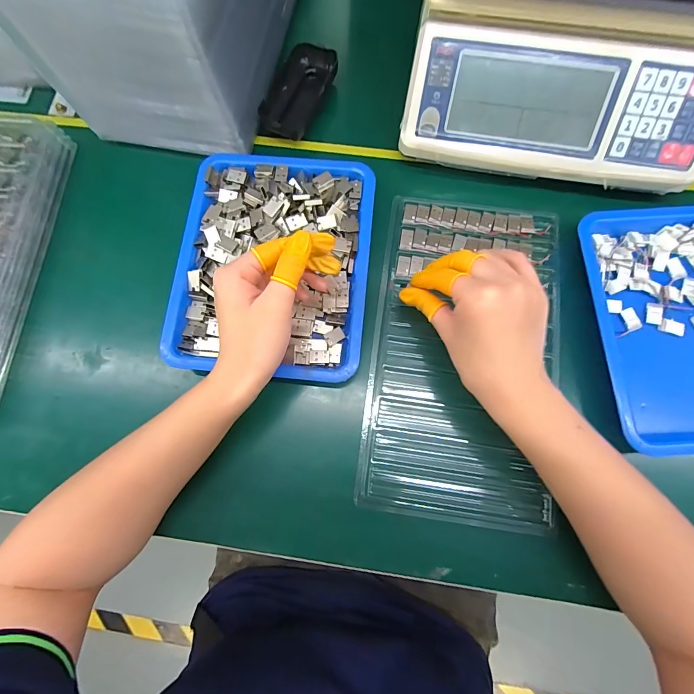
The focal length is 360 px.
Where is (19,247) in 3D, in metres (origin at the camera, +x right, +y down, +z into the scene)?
(-0.310, -0.094, 0.336)

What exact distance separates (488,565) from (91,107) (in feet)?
1.77

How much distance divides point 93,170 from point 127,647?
1.15 m

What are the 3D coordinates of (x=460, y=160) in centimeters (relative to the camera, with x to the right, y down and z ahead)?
(11.0, -18.0, 34.3)

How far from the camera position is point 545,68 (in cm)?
31.2

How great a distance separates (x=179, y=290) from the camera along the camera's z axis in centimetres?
32.2

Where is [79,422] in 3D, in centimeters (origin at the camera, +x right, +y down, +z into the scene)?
(-23.9, 6.7, 31.7)

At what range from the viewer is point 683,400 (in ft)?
1.03

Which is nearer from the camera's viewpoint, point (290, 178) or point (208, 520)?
point (208, 520)

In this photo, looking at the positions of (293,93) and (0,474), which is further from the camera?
(293,93)

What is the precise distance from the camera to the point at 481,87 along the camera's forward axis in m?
0.32

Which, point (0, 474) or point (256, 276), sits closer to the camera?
point (256, 276)

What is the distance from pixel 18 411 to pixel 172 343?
16.1 centimetres

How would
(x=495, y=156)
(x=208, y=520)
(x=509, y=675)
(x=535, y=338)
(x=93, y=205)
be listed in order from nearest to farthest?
(x=535, y=338) → (x=208, y=520) → (x=495, y=156) → (x=93, y=205) → (x=509, y=675)

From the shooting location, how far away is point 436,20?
1.004 ft

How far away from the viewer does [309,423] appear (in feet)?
1.04

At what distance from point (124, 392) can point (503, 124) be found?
428 mm

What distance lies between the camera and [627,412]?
28.7 cm

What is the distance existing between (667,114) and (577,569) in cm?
39.0

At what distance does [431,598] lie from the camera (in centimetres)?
43.1

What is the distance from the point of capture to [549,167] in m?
0.33

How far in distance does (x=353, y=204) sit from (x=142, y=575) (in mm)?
1181

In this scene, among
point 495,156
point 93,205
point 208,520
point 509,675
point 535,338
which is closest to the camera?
point 535,338
